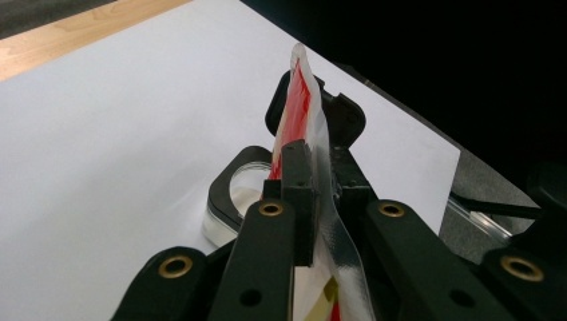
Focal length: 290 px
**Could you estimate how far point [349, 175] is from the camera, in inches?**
3.5 in

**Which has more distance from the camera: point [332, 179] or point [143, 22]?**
point [143, 22]

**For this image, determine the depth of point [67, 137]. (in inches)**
11.7 in

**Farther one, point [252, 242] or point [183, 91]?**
point [183, 91]

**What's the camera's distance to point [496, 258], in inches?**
2.4 in

